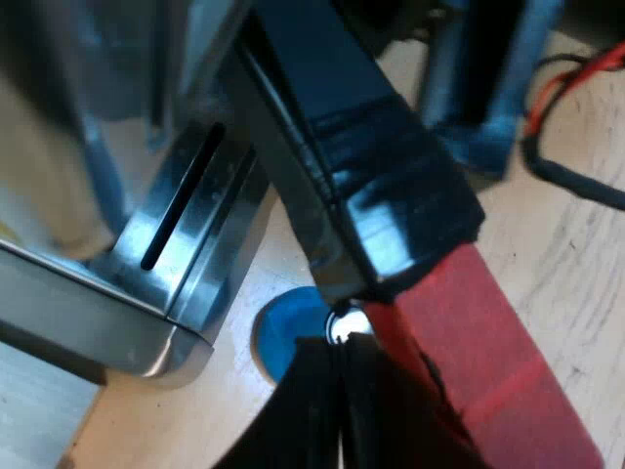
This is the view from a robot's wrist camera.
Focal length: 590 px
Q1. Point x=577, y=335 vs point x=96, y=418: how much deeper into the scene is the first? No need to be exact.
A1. 8 cm

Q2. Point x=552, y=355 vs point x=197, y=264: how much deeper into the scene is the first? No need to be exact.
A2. 10 cm

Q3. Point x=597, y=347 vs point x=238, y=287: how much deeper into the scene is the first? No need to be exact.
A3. 8 cm

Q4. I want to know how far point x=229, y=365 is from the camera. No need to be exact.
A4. 27 cm

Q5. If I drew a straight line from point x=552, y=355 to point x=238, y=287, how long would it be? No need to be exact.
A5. 18 cm

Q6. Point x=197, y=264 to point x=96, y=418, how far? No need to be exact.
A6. 9 cm

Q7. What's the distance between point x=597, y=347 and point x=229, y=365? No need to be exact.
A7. 20 cm

